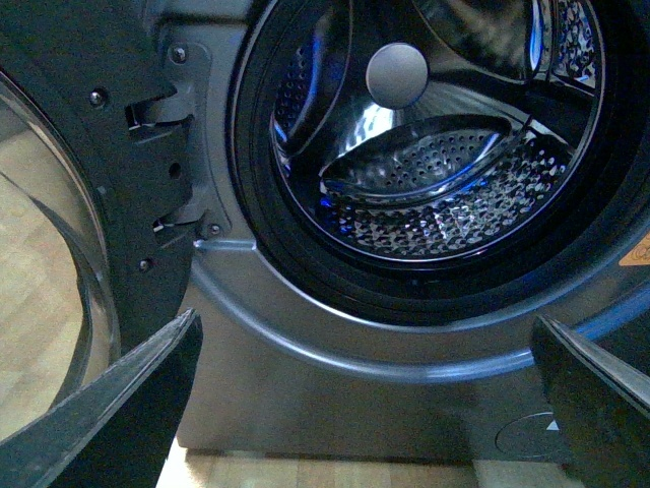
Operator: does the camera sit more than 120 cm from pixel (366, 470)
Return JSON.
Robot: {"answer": false}
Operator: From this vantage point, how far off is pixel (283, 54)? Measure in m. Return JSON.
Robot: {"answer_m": 0.31}
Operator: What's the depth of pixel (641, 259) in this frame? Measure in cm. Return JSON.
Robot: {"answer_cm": 39}
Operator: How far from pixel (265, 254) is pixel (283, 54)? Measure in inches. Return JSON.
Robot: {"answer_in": 7}
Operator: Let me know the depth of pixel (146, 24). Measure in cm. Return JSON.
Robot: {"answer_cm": 28}
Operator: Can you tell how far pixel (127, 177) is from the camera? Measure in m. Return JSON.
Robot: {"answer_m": 0.27}
